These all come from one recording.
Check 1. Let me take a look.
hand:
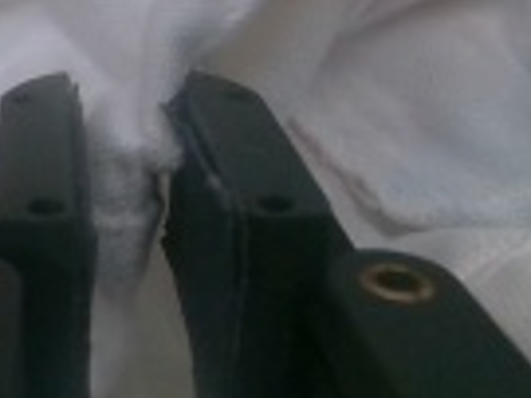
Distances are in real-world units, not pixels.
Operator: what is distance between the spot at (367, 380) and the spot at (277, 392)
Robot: About 0.7 inches apart.
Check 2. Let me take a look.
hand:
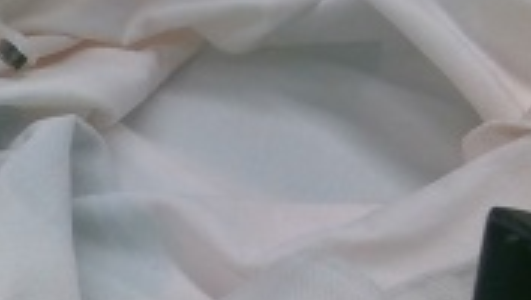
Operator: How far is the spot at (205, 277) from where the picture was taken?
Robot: 7.7 inches.
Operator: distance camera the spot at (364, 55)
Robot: 11.6 inches.
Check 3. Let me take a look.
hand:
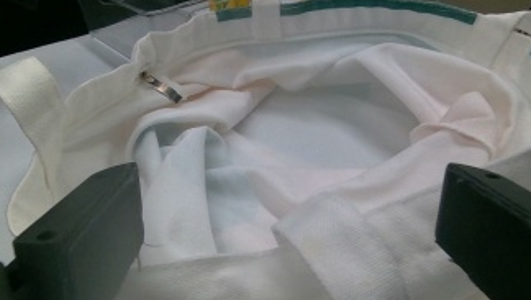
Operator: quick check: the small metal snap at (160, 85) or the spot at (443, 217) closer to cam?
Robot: The spot at (443, 217) is nearer the lens.
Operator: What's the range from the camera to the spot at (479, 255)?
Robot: 3.2 inches, roughly.
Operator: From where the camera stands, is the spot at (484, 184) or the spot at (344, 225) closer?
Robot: I'd say the spot at (484, 184).
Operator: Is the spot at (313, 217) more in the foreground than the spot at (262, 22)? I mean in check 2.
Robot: Yes
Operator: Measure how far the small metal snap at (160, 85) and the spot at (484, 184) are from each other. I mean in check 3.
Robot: Looks like 9.4 inches.
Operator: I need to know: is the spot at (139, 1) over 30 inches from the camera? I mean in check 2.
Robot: No
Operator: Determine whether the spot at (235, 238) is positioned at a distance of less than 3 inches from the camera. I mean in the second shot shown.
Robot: No
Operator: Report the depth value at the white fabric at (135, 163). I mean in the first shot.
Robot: 3.8 inches or so.
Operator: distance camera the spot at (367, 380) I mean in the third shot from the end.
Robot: Roughly 2.6 inches.
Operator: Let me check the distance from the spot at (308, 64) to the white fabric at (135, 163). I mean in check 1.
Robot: It comes to 1.3 inches.
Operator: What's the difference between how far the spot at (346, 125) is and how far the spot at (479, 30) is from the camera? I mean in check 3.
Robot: Looks like 1.9 inches.
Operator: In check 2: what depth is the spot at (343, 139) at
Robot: Estimated at 10.9 inches.
